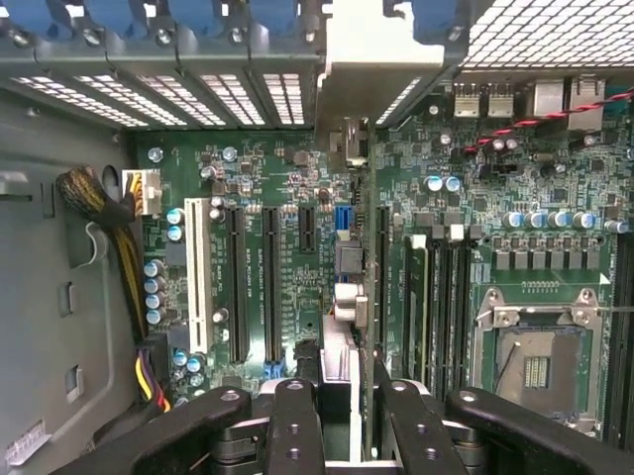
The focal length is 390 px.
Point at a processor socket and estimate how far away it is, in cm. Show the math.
Position in the image: (535, 366)
Edges: (474, 355), (600, 361)
Size in pixels = √((600 - 474)² + (361 - 355)²) = 126 px
True size ≈ 7.6 cm
Depth = focal length × true size / size in pixels = 390 × 7.6 / 126 = 23.5 cm
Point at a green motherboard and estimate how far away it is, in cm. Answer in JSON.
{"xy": [286, 167], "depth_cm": 21.9}
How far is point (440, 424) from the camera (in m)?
0.090
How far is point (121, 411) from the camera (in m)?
0.209
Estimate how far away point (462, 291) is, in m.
0.222
